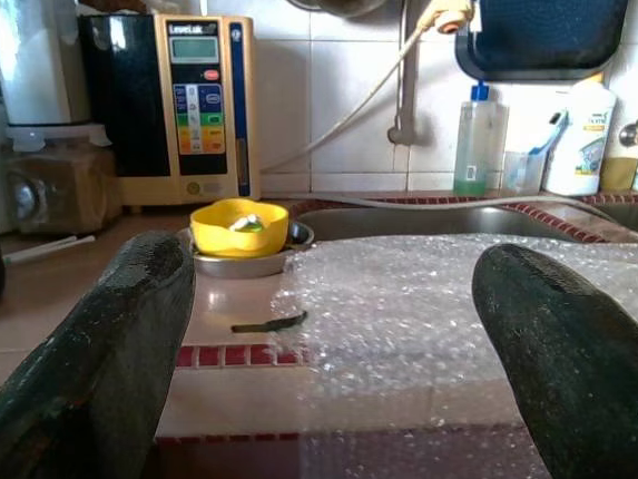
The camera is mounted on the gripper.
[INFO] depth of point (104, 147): 0.606 metres
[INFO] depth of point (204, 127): 0.664 metres
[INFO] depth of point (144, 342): 0.070 metres
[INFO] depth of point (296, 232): 0.543 metres
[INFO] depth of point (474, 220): 0.819 metres
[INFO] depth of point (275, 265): 0.465 metres
